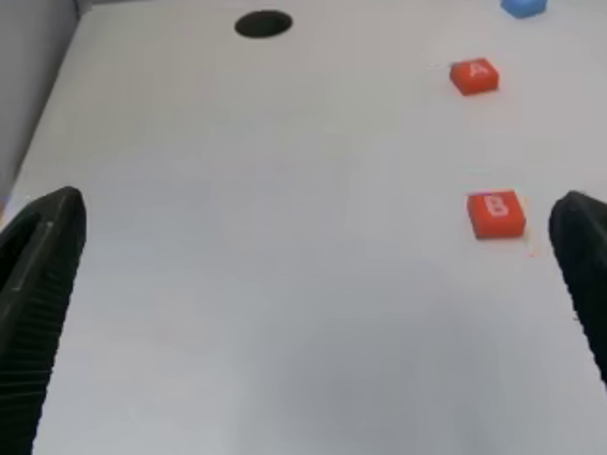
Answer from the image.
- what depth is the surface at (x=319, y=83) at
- I'd estimate 55 cm.
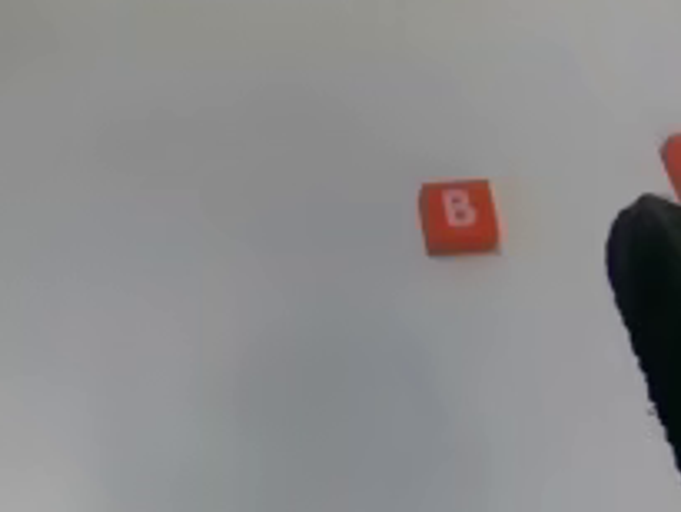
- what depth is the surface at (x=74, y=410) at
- I'd estimate 45 cm.
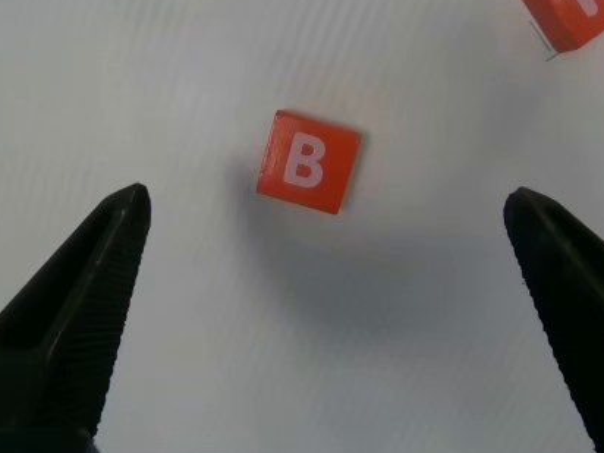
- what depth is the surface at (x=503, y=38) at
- I'd estimate 16 cm.
